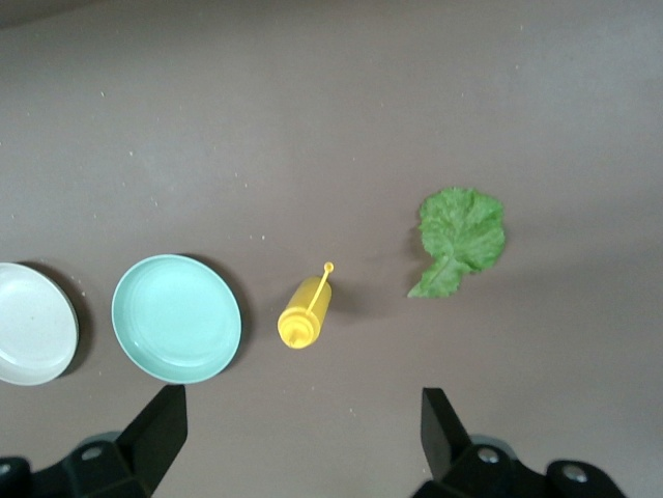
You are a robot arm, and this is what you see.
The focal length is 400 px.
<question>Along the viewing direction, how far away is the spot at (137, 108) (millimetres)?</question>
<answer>556 millimetres.</answer>
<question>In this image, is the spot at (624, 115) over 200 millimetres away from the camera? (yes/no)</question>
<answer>Yes.</answer>
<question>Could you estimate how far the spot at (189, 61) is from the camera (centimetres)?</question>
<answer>53.8 centimetres.</answer>
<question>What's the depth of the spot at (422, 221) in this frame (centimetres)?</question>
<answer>54.7 centimetres.</answer>
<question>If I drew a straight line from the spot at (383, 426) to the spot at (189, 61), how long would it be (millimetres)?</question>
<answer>597 millimetres.</answer>
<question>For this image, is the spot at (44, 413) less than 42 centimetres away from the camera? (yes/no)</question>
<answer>No.</answer>
